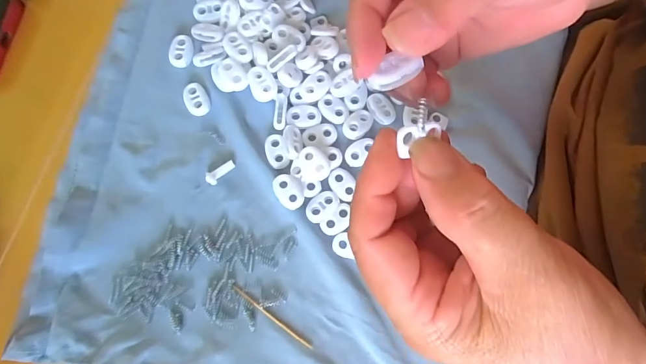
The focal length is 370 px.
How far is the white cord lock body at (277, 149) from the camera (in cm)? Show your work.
Edge pixels: (270, 135), (282, 169)
Actual size ≈ 2.3 cm
Apparent size = sqrt((282 - 270)^2 + (169 - 135)^2) = 36 px
Distance = focal length * actual size / apparent size = 370 * 2.3 / 36 = 23.6 cm
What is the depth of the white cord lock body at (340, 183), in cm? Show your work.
Edge pixels: (329, 175), (352, 198)
Actual size ≈ 2.0 cm
Apparent size = sqrt((352 - 329)^2 + (198 - 175)^2) = 33 px
Distance = focal length * actual size / apparent size = 370 * 2.0 / 33 = 22.4 cm
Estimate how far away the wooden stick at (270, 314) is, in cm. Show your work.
Edge pixels: (232, 284), (312, 349)
Actual size ≈ 6.0 cm
Apparent size = sqrt((312 - 232)^2 + (349 - 284)^2) = 103 px
Distance = focal length * actual size / apparent size = 370 * 6.0 / 103 = 21.6 cm
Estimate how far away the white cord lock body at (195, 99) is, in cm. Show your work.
Edge pixels: (196, 82), (196, 116)
Actual size ≈ 2.2 cm
Apparent size = 116 - 82 = 34 px
Distance = focal length * actual size / apparent size = 370 * 2.2 / 34 = 23.9 cm
